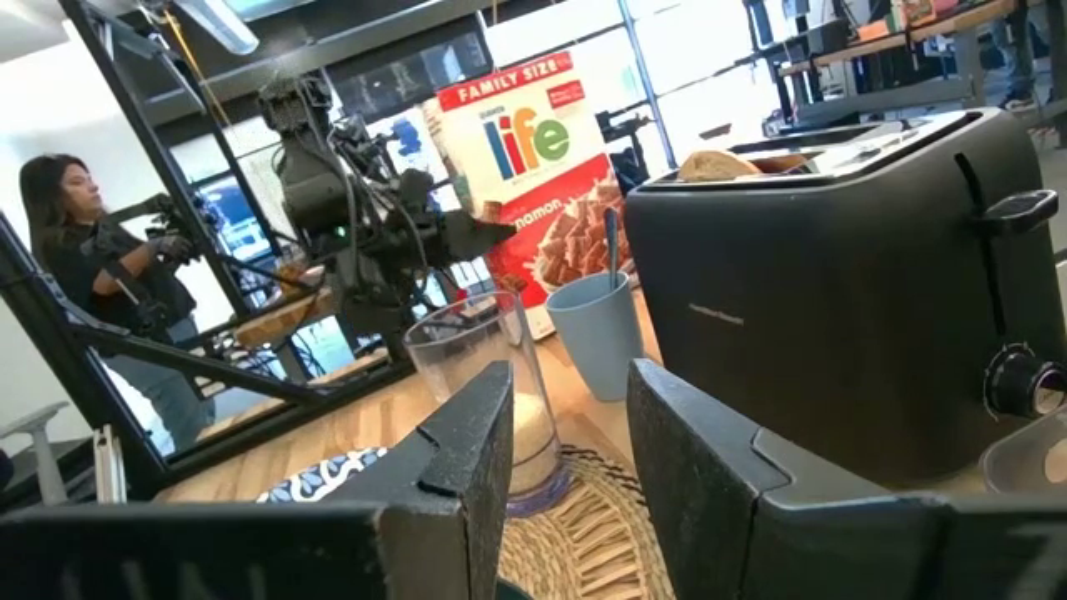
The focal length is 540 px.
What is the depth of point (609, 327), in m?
0.457
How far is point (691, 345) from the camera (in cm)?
40.0
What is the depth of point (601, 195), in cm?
72.0
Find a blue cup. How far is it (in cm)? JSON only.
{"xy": [591, 310], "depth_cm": 45.0}
